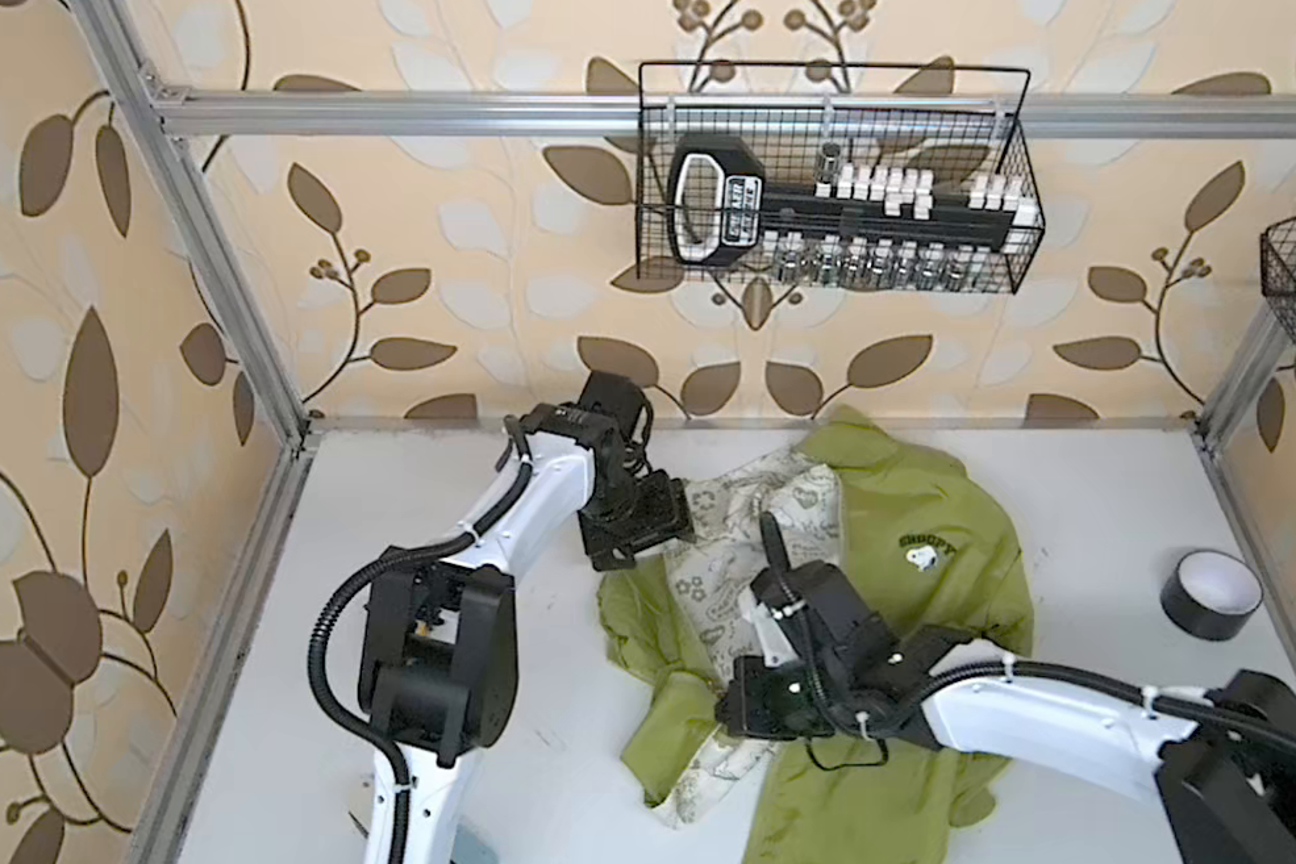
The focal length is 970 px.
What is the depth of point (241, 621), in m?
1.09
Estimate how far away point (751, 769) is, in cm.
93.5
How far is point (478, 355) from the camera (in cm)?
118.9
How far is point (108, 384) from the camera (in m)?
0.92
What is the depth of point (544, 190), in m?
1.01
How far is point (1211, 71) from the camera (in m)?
0.92
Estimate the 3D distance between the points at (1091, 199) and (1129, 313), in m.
0.17
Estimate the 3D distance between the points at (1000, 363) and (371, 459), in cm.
79.3
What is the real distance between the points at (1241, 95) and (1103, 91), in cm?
13.6
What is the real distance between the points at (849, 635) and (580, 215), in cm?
56.6
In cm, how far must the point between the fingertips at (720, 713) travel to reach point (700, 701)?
2.2
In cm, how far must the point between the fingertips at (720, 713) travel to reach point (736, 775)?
7.0
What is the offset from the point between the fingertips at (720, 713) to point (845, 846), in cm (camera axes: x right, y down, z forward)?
11.1, 11.3, -3.2
